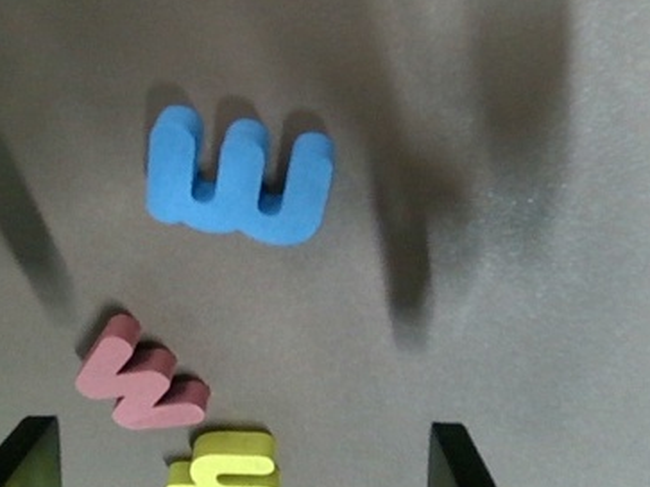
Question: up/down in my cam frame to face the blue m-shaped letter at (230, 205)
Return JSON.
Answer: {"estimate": "up"}

